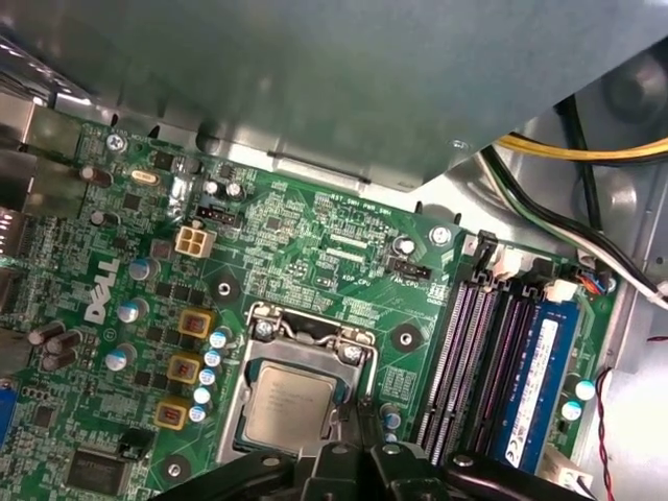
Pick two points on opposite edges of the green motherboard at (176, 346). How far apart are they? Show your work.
Physical size ≈ 16.9 cm
Edge pixels: (12, 301), (420, 415)
Size in the image = √((420 − 12)² + (415 − 301)²) = 424 px
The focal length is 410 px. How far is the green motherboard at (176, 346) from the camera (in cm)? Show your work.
Distance = focal length × physical size ÷ size in the image = 410 × 16.9 ÷ 424 = 16.3 cm
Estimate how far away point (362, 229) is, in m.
0.17
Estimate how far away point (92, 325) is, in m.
0.16
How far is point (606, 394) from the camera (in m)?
0.18
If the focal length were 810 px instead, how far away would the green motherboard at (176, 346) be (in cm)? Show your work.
Distance = focal length × physical size ÷ size in the image = 810 × 16.9 ÷ 424 = 32.3 cm
